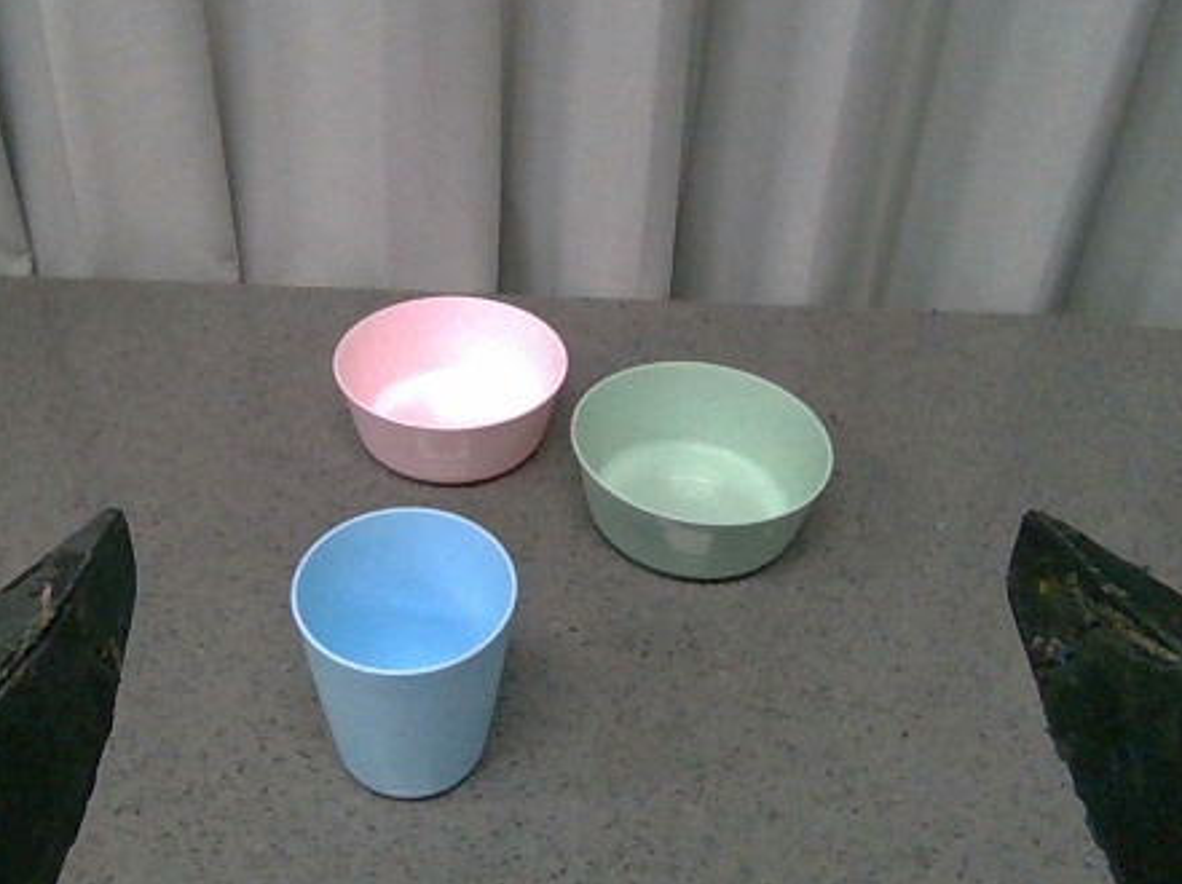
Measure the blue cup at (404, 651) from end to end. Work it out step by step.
Actual size ≈ 10.1 cm
Opposite edges: (404, 510), (404, 796)
Size in the image = 796 − 510 = 286 px
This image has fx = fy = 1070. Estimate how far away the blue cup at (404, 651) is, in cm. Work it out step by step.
Distance = focal length × actual size ÷ size in the image = 1070 × 10.1 ÷ 286 = 37.8 cm
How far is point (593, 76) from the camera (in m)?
0.633
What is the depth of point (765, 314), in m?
0.685
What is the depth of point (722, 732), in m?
0.412
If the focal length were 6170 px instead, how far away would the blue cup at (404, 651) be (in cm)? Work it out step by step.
Distance = focal length × actual size ÷ size in the image = 6170 × 10.1 ÷ 286 = 217.9 cm
